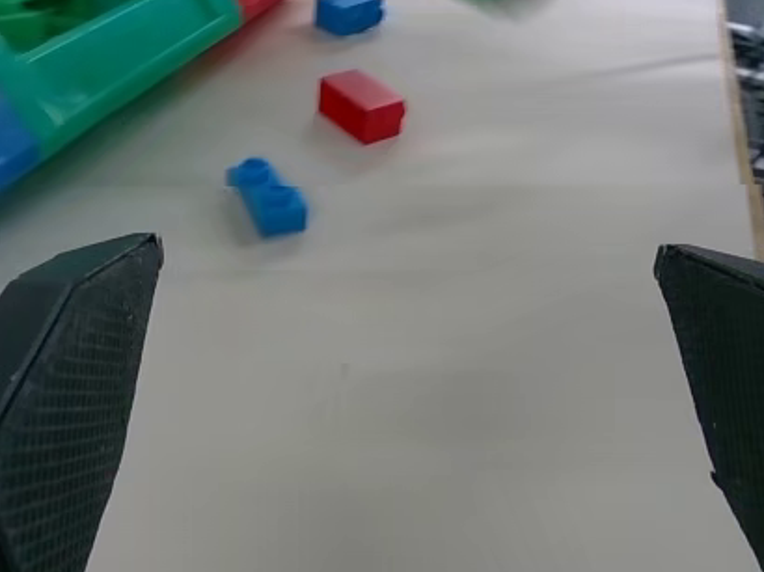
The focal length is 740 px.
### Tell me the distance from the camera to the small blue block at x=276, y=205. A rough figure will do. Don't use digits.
twenty-three centimetres

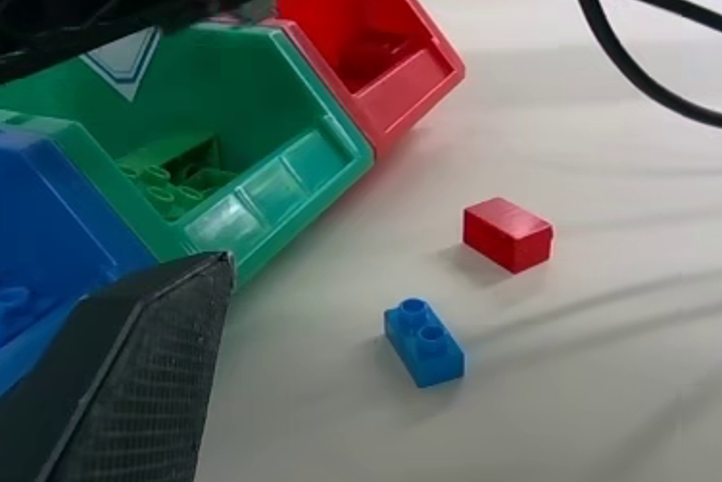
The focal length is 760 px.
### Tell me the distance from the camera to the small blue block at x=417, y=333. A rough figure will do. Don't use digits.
twenty-four centimetres

